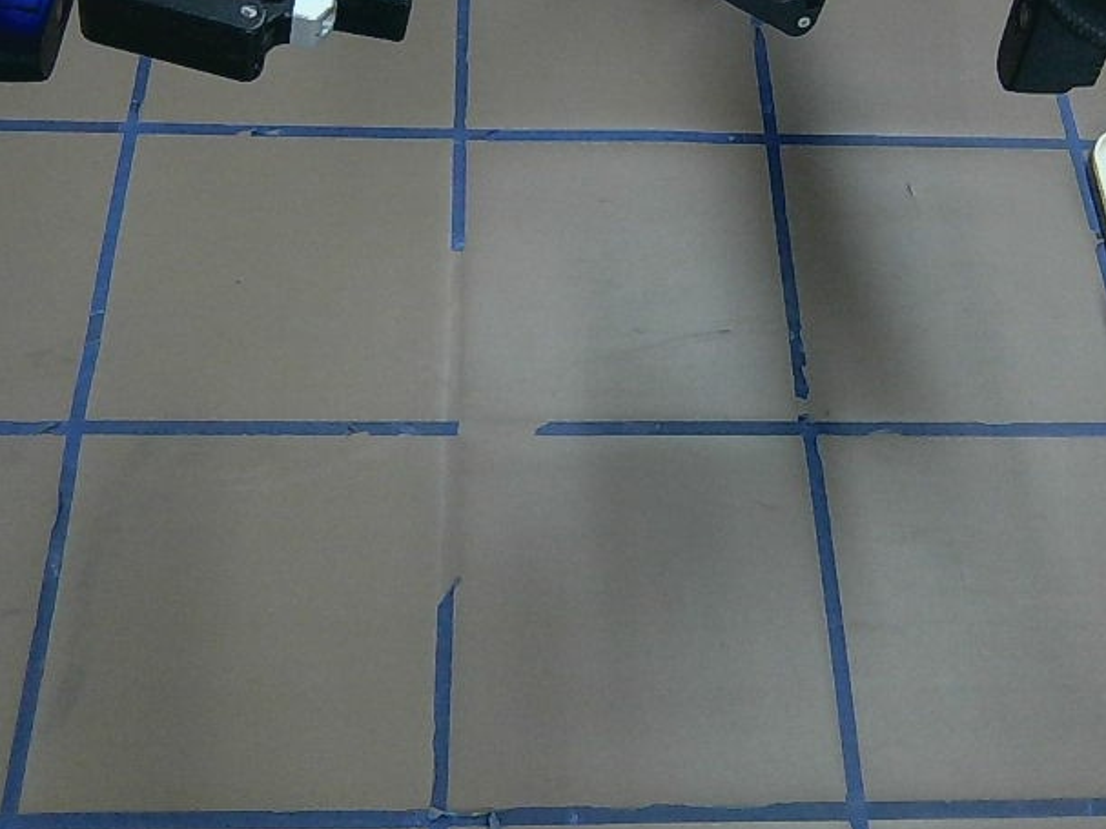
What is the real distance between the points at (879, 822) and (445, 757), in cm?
25.7
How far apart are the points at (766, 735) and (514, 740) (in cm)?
15.1
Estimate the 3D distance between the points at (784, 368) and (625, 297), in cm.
12.1
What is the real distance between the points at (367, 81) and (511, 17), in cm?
12.9
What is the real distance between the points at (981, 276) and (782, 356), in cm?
16.8
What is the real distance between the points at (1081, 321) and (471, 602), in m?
0.47
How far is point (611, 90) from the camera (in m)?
1.00
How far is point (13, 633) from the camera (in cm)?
77.3
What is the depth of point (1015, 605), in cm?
80.9
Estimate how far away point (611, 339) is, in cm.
89.0
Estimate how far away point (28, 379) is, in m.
0.86
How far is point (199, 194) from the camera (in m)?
0.94
